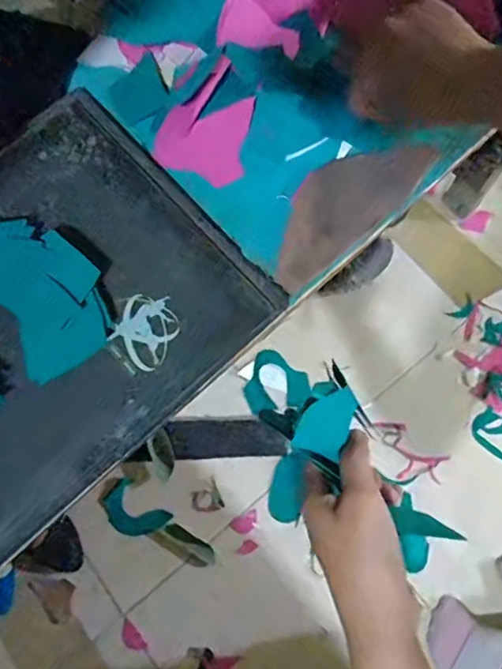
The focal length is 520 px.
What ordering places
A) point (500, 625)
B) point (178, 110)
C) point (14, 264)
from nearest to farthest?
point (14, 264) → point (178, 110) → point (500, 625)

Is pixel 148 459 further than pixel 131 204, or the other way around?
pixel 148 459

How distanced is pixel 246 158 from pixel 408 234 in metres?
0.698

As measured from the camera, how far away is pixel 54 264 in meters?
0.353

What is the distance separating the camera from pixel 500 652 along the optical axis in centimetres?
78.8

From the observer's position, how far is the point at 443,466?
36.03 inches

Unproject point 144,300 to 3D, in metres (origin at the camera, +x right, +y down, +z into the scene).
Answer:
(-0.074, -0.024, 0.364)

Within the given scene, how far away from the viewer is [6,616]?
913 mm

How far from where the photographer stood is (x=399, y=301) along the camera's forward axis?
3.260ft

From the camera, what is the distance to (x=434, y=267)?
1.009 meters

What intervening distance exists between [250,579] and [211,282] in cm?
70.3

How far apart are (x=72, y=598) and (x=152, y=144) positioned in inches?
32.25

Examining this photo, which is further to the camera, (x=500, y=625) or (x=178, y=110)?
(x=500, y=625)

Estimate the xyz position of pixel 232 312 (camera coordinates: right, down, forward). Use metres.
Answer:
(-0.012, -0.015, 0.354)

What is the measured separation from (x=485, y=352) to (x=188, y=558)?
2.136 ft

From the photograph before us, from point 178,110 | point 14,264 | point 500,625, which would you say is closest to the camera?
point 14,264

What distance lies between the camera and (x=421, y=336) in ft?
3.218

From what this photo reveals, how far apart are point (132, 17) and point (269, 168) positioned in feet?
0.575

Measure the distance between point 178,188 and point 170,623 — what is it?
78.3cm

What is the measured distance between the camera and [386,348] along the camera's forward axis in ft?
3.174

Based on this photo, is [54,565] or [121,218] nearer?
[121,218]

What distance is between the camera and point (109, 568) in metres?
0.921

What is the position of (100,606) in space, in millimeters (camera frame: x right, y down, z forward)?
(-255, 462, 912)
